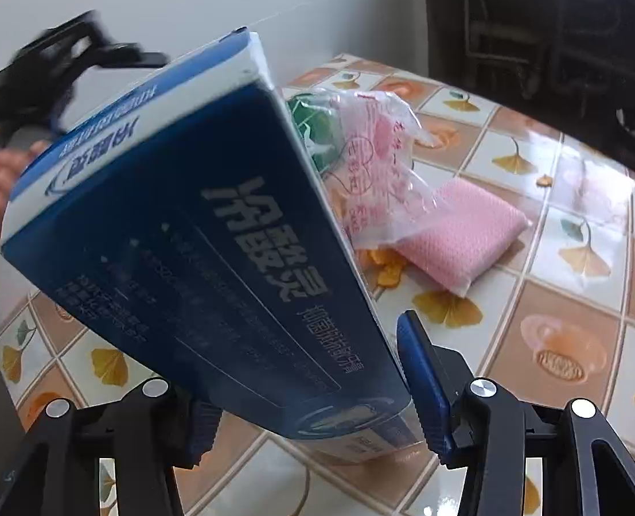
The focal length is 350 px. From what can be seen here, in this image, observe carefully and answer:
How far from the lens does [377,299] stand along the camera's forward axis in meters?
0.309

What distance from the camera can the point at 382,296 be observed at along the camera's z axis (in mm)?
311

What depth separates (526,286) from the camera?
0.937 ft

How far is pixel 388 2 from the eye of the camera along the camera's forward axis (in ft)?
2.422

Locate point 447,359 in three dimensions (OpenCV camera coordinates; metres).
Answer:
(0.038, 0.030, 0.096)

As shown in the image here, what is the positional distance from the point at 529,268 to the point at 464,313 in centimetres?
8.5

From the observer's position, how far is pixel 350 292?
0.067 m

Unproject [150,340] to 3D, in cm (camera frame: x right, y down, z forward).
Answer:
(-3.4, 1.7, 6.6)

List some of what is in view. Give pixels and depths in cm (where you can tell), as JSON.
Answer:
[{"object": "blue box", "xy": [198, 247], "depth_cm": 5.2}, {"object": "pink bag", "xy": [383, 166]}, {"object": "tablecloth", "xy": [571, 315], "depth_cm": 25.5}]

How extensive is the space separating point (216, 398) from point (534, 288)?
0.297 meters

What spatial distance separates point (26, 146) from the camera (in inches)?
6.98

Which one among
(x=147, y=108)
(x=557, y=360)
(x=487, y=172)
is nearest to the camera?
(x=147, y=108)

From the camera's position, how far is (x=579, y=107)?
993 millimetres

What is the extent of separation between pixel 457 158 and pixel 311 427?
0.386 m

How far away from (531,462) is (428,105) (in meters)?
0.490

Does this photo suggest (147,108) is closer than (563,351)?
Yes

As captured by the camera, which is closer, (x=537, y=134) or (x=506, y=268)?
(x=506, y=268)

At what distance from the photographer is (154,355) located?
0.230 ft
